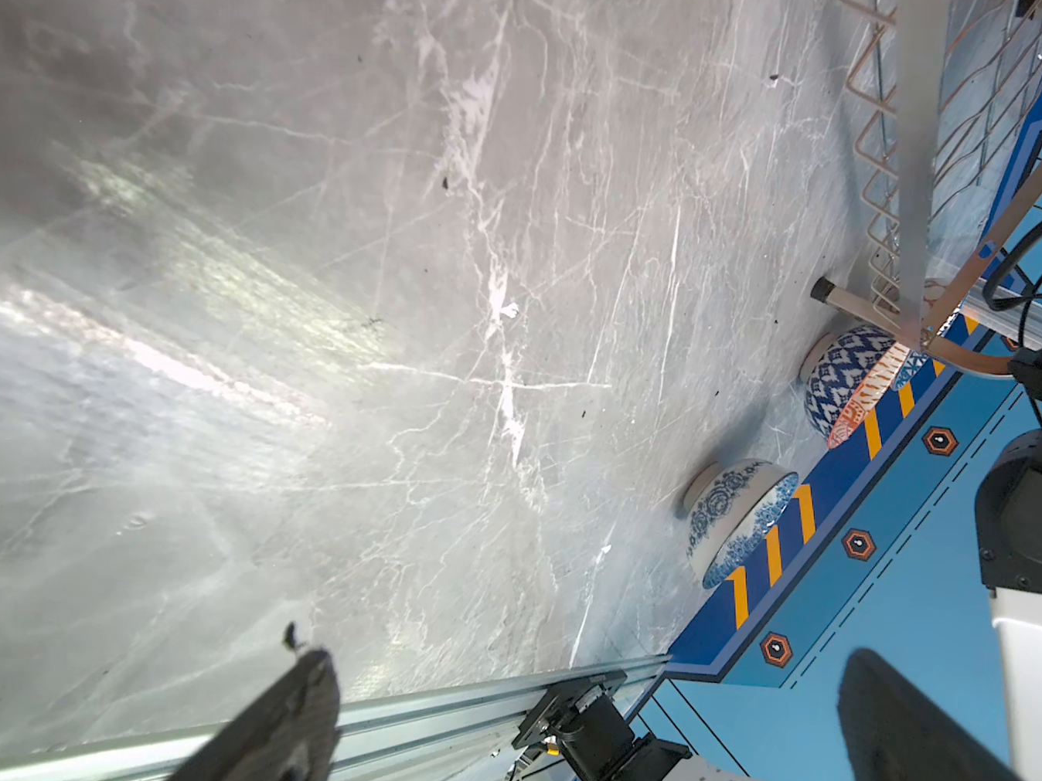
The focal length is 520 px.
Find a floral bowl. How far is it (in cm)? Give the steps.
Position in the image: (737, 497)
Endpoints: (694, 569), (759, 460)
Span in the image = sqrt((759 - 694)**2 + (569 - 460)**2) = 127 px
Real span ~ 9.7 cm
Distance = focal length * real span / span in the image = 520 * 9.7 / 127 = 39.7 cm
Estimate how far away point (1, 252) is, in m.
0.101
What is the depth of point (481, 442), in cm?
22.8
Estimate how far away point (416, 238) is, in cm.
15.7
